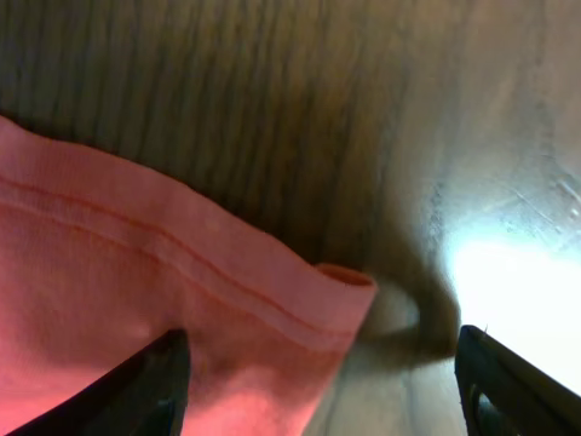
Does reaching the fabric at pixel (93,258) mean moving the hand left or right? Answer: left
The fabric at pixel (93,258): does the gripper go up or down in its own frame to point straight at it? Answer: up
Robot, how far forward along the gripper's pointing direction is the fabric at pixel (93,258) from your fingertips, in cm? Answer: 0.9
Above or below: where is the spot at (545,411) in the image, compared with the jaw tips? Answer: below
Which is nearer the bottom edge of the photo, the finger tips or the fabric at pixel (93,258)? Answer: the finger tips
